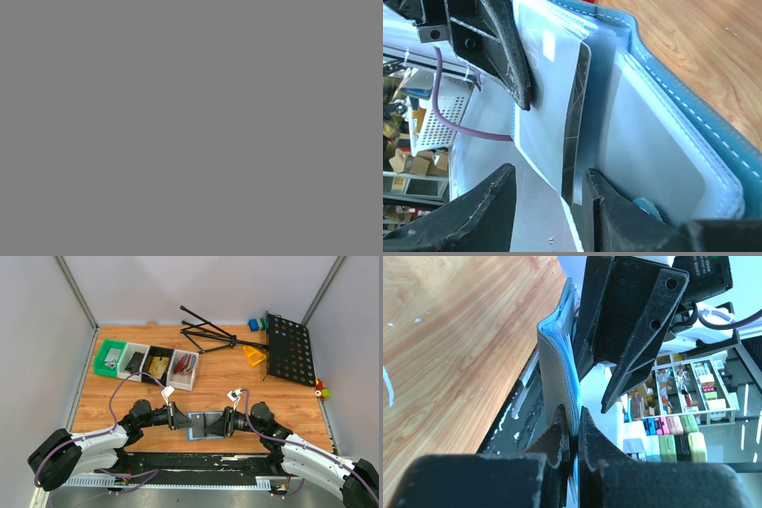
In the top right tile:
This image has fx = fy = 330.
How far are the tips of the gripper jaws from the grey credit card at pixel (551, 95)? Around 3 cm to the grey credit card at pixel (551, 95).
